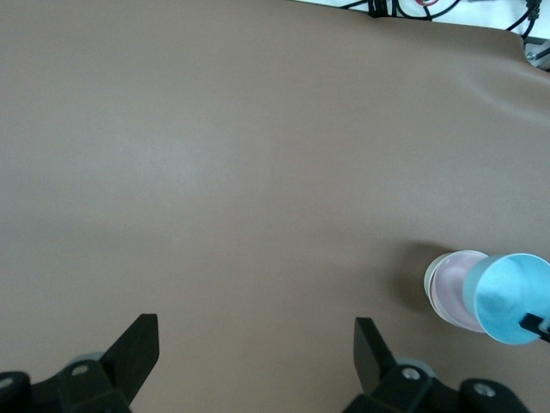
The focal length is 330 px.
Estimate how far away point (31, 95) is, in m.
0.561
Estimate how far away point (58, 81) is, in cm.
55.9
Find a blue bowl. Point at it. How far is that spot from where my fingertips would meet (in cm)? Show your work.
Where the fingertips would meet: at (256, 336), depth ≈ 16.4 cm
Blue bowl: at (507, 287), depth ≈ 42.1 cm
Forward = object depth − fingertip depth = 42.1 − 16.4 = 25.7 cm
Right of the fingertips ≈ 30.3 cm
Down from the fingertips ≈ 3.7 cm
Straight-line distance = √(forward² + right² + down²) = √(25.7² + 30.3² + 3.7²) = 39.9 cm
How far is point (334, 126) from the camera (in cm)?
55.1
